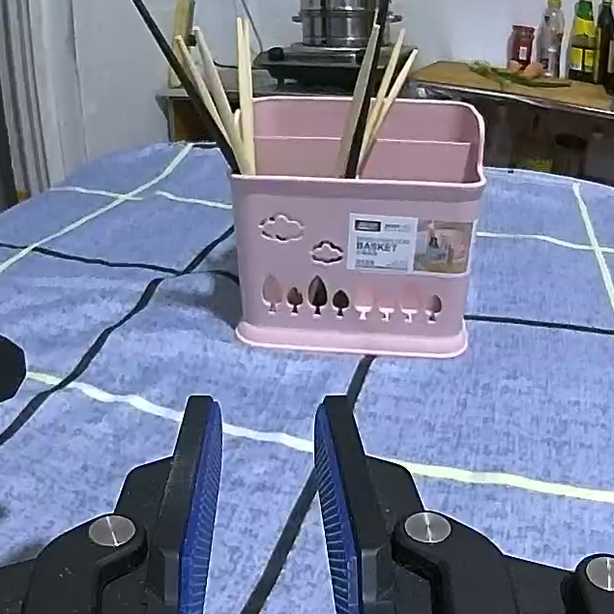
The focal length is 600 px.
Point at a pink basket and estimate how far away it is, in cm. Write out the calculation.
Location: (344, 265)
Opposite edges: (235, 219), (474, 231)
Size in pixels = √((474 - 235)² + (231 - 219)²) = 239 px
Actual size ≈ 13.7 cm
Depth = focal length · actual size / size in pixels = 600 · 13.7 / 239 = 34.4 cm
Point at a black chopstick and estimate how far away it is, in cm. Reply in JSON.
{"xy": [361, 125], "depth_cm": 33.8}
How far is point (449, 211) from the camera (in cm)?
31.4
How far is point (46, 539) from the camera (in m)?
0.232
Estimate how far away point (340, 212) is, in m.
0.327
